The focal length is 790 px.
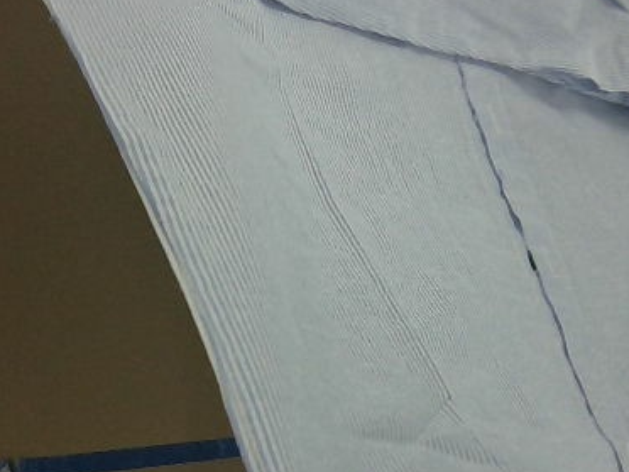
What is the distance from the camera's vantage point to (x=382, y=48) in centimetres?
39.9

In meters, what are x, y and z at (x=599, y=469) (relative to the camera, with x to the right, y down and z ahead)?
(0.125, 0.103, 0.352)

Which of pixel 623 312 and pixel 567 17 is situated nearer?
pixel 623 312

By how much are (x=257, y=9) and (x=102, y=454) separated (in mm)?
218

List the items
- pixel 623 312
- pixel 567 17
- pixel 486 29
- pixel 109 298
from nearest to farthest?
pixel 109 298 → pixel 623 312 → pixel 486 29 → pixel 567 17

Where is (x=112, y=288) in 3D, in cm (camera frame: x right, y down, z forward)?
(-9.8, 2.5, 37.7)

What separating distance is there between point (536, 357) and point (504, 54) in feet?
0.550

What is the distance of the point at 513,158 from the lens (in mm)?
409

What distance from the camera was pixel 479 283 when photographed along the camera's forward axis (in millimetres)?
362

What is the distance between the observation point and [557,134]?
43.2cm

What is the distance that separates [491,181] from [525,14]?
0.111 meters

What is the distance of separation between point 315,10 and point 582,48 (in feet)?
0.553

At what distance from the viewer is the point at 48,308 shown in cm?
36.5

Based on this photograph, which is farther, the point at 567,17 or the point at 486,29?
the point at 567,17

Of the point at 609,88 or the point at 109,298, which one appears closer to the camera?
the point at 109,298

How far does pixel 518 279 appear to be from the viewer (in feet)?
1.235

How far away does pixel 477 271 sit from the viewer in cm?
36.5

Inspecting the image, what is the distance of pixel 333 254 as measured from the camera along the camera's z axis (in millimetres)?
321

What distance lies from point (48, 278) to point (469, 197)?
0.205m

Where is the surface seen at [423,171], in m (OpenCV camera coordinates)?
(0.051, -0.030, 0.375)

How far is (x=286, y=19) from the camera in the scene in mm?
372

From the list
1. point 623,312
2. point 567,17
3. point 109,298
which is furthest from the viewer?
point 567,17

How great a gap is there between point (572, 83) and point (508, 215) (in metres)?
0.108
